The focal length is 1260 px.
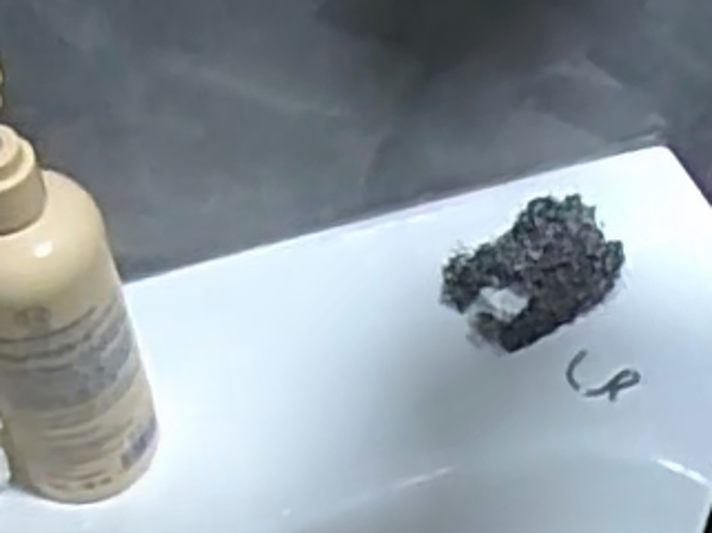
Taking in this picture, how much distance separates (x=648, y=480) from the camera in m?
0.518

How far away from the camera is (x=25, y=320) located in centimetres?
41.9

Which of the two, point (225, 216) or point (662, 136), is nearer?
point (225, 216)

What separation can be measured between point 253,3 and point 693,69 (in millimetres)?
228

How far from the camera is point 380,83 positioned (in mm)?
540

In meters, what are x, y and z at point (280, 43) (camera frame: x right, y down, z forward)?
(-0.030, -0.090, 0.509)

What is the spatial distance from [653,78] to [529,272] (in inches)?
4.61

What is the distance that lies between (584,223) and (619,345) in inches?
2.41

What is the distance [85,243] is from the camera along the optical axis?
1.405 feet

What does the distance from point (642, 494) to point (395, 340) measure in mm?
123

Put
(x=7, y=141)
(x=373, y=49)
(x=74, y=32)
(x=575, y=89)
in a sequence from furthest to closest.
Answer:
(x=575, y=89) > (x=373, y=49) > (x=74, y=32) > (x=7, y=141)

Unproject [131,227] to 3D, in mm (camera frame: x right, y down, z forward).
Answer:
(-96, -17, 558)

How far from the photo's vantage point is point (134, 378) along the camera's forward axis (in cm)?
47.7

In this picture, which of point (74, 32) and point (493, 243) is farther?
point (493, 243)

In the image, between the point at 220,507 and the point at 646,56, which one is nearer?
the point at 220,507

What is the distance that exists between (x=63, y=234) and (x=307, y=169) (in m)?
0.163

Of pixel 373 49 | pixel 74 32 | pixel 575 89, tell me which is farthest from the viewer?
pixel 575 89

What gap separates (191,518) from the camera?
1.639 feet

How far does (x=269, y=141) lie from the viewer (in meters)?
0.545

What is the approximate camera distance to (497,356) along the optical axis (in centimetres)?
54.5

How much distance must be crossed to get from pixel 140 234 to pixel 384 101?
0.121 metres

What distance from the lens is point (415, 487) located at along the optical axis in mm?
514

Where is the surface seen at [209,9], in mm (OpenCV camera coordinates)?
(-56, -98, 487)
